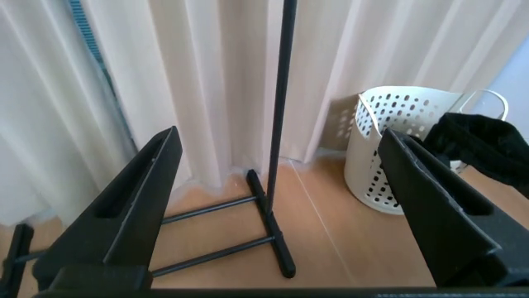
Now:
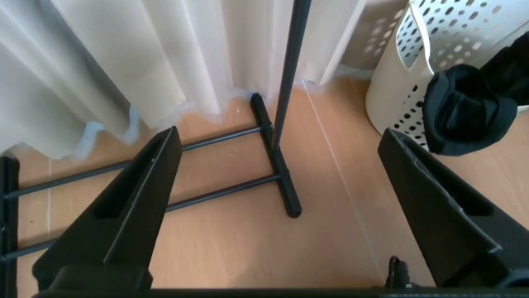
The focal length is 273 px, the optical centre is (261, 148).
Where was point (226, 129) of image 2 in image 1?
[225, 200]
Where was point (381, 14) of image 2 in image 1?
[344, 107]
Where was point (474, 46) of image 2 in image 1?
[420, 129]
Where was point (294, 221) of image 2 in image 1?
[290, 281]
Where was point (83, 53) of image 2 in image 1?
[122, 129]
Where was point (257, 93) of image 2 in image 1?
[252, 170]
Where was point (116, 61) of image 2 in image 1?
[145, 135]
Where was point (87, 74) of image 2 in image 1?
[120, 145]
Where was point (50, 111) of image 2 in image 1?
[80, 179]
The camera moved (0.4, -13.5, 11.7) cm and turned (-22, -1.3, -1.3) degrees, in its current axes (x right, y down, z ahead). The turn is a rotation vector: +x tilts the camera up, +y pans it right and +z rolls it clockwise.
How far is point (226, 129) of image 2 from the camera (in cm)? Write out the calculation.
Same point in image 1: (225, 200)
Lens distortion: small
Corrected for the turn = (225, 200) rotated by (22, 1.3, 1.3) degrees = (231, 93)
Disparity in y = 93 − 129 = -36 px
Pixels from centre = 93 − 148 = -55 px
Depth = (focal length × move down − pixels from centre × move ahead) ÷ disparity = (273 × (-13.5) − (-55) × 11.7) ÷ (-36) = (-3685.5 − (-643.5)) ÷ (-36) = -3042 ÷ (-36) = 84.5 cm
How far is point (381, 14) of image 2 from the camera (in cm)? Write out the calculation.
Same point in image 1: (344, 107)
Lens distortion: small
Corrected for the turn = (344, 107) rotated by (22, 1.3, 1.3) degrees = (366, -11)
Disparity in y = -11 − 14 = -25 px
Pixels from centre = -11 − 148 = -159 px
Depth = (focal length × move down − pixels from centre × move ahead) ÷ disparity = (273 × (-13.5) − (-159) × 11.7) ÷ (-25) = (-3685.5 − (-1860.3)) ÷ (-25) = -1825.2 ÷ (-25) = 73.0 cm
